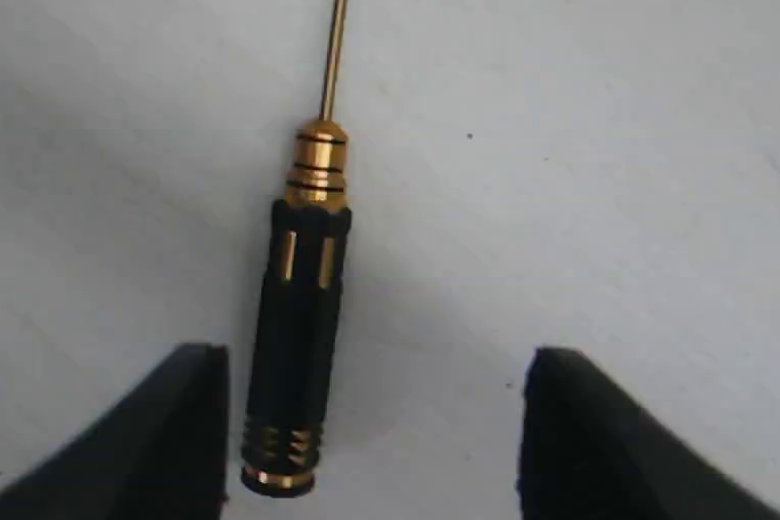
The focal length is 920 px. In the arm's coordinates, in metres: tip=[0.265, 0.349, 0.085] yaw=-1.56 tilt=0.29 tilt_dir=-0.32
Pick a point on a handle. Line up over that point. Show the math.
Handle: at (299, 328)
Spot straight below the gripper: (333, 287)
Gap right in the image ≈ -0.008 m
Gap up in the image ≈ -0.009 m
Image right, in the arm's axes = (cos(yaw), sin(yaw)) = (cos(-1.56), sin(-1.56)) = (0.011, -1.000)
Image up, in the arm's axes = (-sin(yaw), cos(yaw)) = (1.000, 0.011)
Move = gap right × image right + gap up × image up = -0.008 × (0.011, -1.000) + (-0.009) × (1.000, 0.011) = (-0.009, 0.008) m
Goal = tip + move = (0.265, 0.349) + (-0.009, 0.008) = (0.256, 0.357) m
Distance to move = √((-0.009)² + 0.008²) = 0.012 m
Lined up before moving (within 0.02 m)? 0.012 < 0.02, so yes
